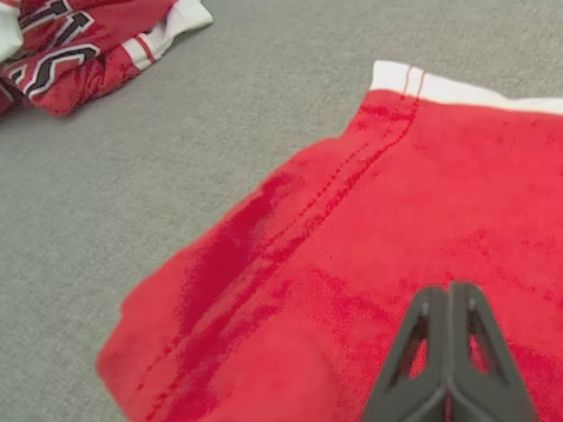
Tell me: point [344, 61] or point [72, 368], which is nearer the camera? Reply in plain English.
Point [72, 368] is closer.

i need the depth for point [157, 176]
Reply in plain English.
Maybe 30.4 cm.

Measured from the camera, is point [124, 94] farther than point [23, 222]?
yes

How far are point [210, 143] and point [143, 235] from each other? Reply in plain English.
Best guess: 5.8 cm.

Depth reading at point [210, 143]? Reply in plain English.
Its depth is about 30.4 cm.

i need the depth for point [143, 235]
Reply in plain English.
Roughly 27.6 cm from the viewpoint.

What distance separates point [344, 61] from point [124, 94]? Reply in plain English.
Looks like 15.3 cm.

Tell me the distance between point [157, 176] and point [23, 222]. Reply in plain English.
My estimate is 8.3 cm.

